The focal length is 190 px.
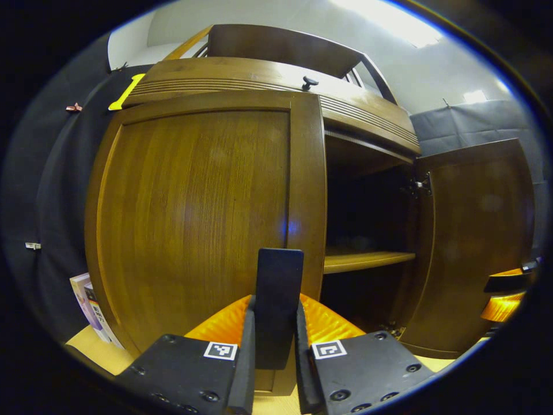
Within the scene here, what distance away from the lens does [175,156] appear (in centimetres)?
15.5

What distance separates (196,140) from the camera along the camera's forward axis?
0.514 ft

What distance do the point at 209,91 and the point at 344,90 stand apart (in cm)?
24.0

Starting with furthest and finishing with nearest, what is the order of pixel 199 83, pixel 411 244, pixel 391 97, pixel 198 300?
pixel 391 97
pixel 411 244
pixel 199 83
pixel 198 300

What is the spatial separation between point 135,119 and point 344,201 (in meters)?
0.585

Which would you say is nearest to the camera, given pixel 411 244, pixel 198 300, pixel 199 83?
pixel 198 300

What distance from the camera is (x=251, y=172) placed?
0.158 m

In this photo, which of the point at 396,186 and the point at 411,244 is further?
the point at 396,186

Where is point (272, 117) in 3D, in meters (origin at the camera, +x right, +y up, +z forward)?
(-0.003, 0.102, 0.165)

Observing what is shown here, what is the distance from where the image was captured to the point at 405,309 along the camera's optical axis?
270 millimetres

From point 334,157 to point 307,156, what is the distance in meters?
0.240

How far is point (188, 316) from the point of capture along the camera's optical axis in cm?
13.8

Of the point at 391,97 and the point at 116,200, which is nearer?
the point at 116,200

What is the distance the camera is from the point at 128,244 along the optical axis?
0.144 meters

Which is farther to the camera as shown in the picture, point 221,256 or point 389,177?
point 389,177

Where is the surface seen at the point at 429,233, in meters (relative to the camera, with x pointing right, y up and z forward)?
(0.298, -0.055, 0.264)

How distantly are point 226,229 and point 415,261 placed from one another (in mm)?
370

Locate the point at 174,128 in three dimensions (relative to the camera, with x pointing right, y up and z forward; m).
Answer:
(-0.107, 0.096, 0.157)

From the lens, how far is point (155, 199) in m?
0.151

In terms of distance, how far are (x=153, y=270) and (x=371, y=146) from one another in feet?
1.227

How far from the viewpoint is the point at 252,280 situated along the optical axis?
0.149 m

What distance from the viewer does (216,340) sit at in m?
0.066

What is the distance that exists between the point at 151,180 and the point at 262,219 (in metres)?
0.121
